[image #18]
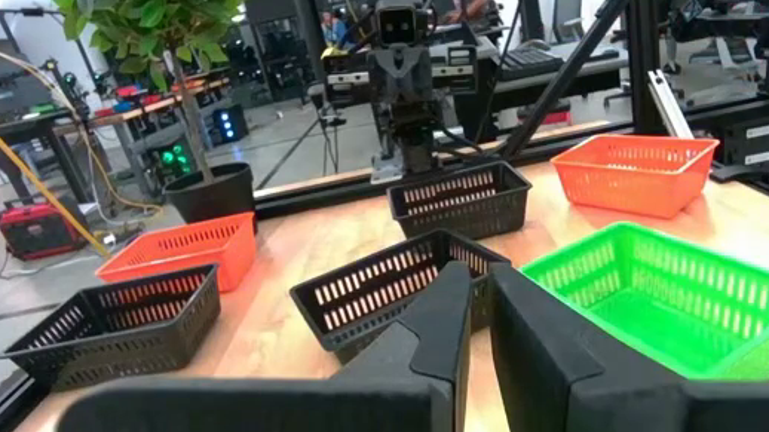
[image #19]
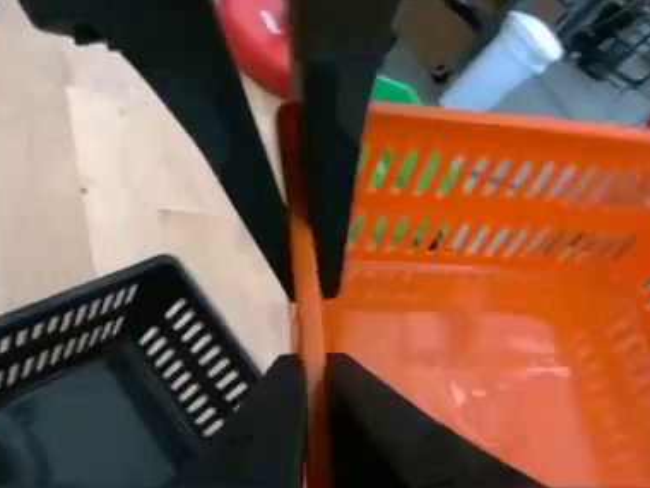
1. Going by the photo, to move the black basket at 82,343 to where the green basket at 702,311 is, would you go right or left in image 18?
right
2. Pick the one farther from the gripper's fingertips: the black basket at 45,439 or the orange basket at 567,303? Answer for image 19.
black basket
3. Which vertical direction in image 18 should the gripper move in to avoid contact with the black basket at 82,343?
up
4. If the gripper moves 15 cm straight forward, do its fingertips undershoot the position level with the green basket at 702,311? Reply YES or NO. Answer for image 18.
YES
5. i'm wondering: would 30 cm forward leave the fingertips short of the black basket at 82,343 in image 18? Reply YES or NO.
NO
